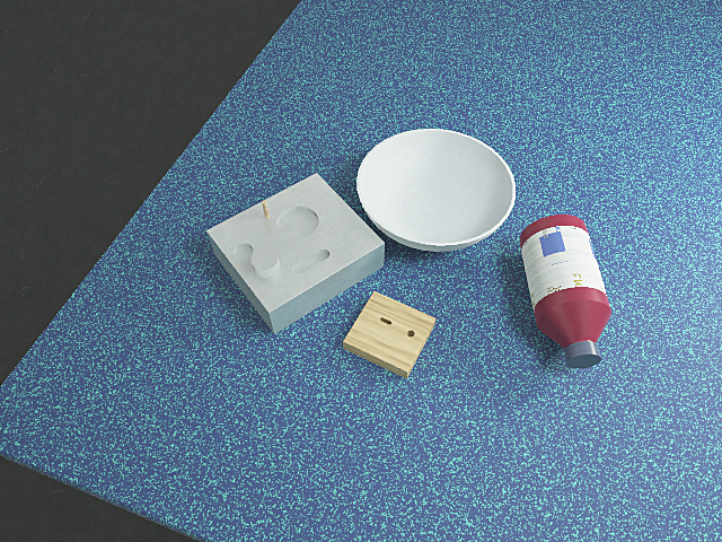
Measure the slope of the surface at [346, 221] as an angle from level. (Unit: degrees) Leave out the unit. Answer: 0
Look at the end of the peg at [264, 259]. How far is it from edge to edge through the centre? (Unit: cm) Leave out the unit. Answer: 2.7
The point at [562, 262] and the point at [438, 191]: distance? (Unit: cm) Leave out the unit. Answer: 19.1
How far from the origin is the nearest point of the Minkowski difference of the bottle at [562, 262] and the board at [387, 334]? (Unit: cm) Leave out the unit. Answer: 9.5
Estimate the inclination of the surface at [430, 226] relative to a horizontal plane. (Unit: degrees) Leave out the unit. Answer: 0
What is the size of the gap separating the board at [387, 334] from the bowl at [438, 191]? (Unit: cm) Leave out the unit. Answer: 5.8
